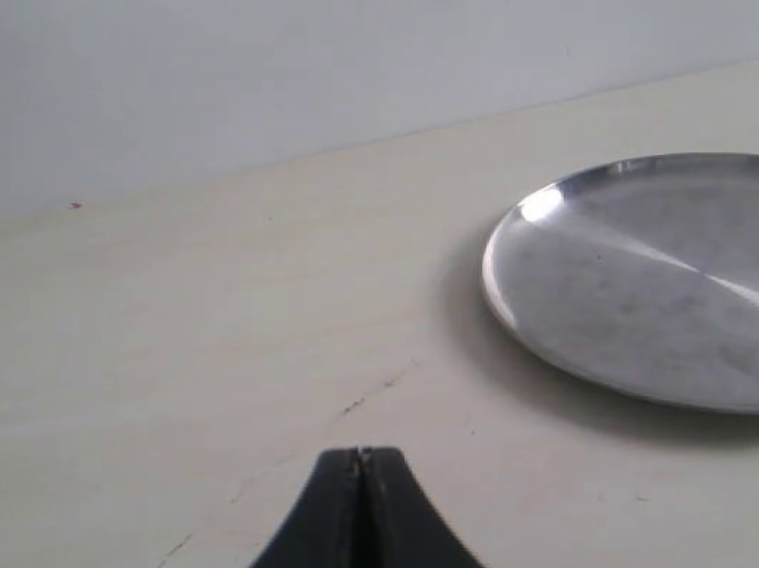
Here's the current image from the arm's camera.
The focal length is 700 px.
Q1. how much to nudge the hand left or right for the plate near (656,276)
Measure in cm.
A1. That's 18.2 cm right.

Q2. Where along the depth axis is the plate, counting from the camera? Measure in cm.
A2. That's 42.9 cm.

